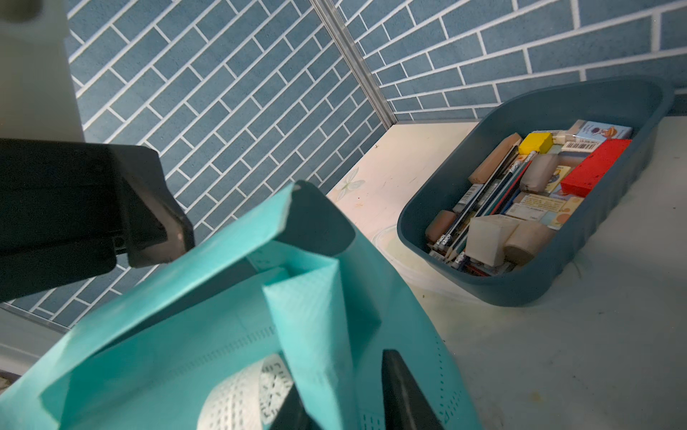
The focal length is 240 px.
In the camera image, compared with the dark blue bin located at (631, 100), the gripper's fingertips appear lower.
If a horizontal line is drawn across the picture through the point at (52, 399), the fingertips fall above it.
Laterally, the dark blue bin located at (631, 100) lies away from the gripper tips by 284 millimetres right.
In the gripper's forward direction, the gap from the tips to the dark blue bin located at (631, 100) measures 209 millimetres.
